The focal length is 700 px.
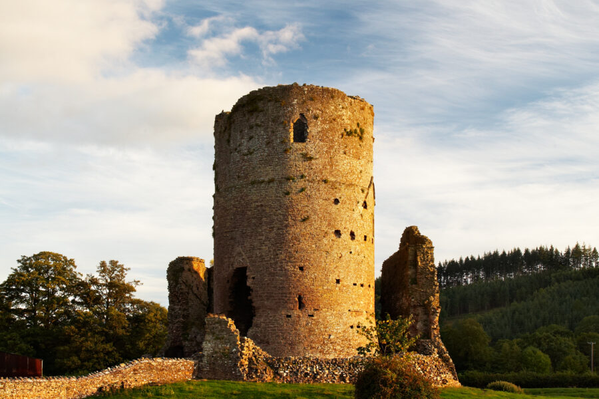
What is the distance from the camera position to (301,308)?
25781mm

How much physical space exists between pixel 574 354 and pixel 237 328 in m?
43.4

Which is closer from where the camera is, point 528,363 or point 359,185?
point 359,185

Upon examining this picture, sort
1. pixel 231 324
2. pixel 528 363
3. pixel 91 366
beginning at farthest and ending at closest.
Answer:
pixel 528 363 > pixel 91 366 > pixel 231 324

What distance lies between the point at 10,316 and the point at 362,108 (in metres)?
23.1

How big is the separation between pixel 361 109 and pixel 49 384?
1591 centimetres

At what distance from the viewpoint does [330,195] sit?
88.8 feet

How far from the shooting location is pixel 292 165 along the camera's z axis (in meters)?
26.9

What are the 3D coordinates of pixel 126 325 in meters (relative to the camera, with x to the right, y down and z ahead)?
(-9.67, 7.06, 39.31)

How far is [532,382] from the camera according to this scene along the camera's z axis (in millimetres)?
44156

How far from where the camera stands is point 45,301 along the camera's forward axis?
39312 millimetres

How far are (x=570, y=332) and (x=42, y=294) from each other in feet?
187

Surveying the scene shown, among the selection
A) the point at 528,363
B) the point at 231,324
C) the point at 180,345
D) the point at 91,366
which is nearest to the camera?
the point at 231,324

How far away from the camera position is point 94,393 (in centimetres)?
2114

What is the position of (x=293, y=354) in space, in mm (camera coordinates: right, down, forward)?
(-227, 5567, 25250)

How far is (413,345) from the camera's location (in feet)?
88.5

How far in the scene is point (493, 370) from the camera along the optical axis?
55.2 m

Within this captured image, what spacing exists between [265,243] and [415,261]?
21.6ft

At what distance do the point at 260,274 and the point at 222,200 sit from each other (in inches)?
148

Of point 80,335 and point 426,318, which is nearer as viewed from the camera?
point 426,318

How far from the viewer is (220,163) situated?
28.9m

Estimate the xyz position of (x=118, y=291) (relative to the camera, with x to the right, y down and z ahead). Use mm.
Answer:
(-10331, 5270, 40125)

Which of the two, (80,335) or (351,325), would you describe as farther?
(80,335)
